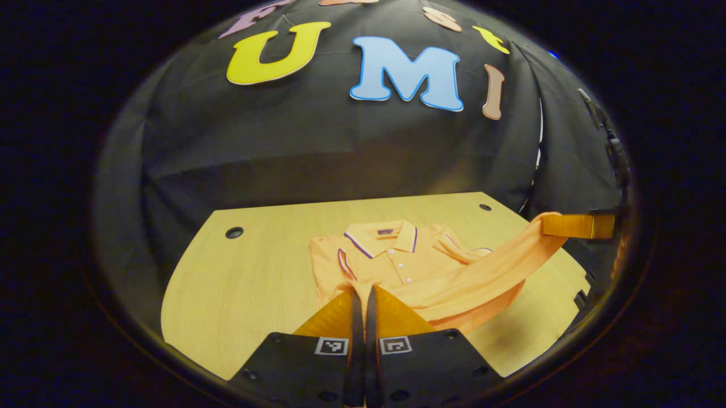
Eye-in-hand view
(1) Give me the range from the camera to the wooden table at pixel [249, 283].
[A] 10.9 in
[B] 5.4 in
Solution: A
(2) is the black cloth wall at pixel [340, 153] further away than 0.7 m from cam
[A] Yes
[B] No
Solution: B
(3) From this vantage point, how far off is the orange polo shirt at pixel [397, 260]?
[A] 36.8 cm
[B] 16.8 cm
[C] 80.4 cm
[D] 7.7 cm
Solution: A
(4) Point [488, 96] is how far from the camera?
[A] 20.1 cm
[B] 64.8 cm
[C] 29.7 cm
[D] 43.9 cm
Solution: D
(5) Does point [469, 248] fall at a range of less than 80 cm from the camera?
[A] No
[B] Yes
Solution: B
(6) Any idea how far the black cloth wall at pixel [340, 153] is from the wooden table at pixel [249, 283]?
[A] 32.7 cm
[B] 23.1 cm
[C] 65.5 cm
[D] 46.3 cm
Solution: D
